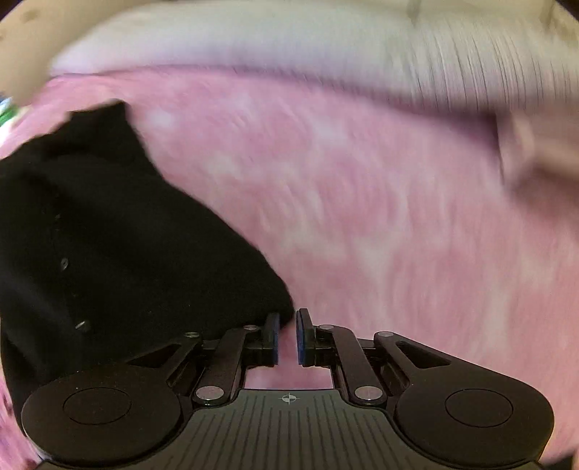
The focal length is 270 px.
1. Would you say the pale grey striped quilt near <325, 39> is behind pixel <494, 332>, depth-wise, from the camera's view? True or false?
True.
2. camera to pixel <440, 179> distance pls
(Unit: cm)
35.4cm.
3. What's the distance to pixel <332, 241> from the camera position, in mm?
286mm.
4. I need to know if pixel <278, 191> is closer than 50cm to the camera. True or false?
True.
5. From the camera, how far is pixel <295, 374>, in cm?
19.6cm.
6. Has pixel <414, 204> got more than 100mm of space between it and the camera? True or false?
True.
